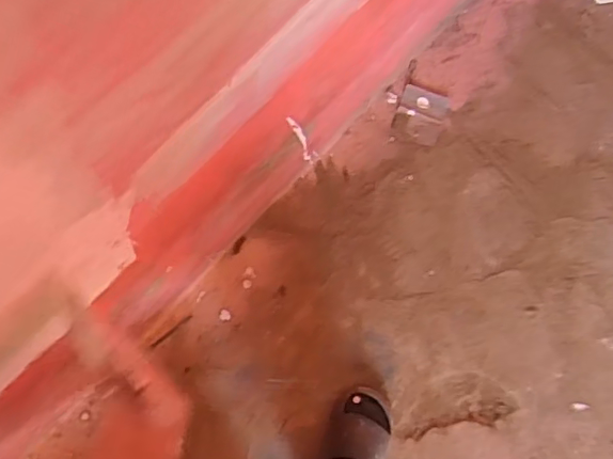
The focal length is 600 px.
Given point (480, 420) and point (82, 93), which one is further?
point (480, 420)

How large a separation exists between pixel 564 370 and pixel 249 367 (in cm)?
61.9

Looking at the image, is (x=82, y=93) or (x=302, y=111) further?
(x=302, y=111)

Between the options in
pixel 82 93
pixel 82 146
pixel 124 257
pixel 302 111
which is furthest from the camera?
pixel 302 111

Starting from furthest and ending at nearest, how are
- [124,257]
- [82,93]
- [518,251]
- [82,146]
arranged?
[518,251] → [124,257] → [82,146] → [82,93]

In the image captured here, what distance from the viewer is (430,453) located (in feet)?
3.890

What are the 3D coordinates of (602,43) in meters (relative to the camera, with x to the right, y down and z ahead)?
(0.630, -0.396, 1.275)

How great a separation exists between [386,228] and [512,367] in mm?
371

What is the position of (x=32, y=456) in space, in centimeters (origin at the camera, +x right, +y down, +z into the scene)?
(-51.3, 42.5, 112.3)

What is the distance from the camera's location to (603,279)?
1219 millimetres

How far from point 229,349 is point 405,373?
1.157 ft

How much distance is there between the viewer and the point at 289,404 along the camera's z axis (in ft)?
3.834

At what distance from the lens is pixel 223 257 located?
1198 mm

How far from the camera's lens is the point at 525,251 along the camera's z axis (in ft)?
3.897

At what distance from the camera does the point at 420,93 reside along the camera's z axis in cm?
127.8

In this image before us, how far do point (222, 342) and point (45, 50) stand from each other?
98.4 cm

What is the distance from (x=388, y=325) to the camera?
121.1 centimetres

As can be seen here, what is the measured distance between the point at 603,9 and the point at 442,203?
59.3 centimetres

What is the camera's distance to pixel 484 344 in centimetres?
119.5

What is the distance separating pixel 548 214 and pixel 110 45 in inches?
43.82

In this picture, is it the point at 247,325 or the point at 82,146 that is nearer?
the point at 82,146

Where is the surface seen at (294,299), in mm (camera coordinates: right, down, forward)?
(-25, 141, 1208)

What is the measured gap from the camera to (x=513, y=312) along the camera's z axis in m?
1.198
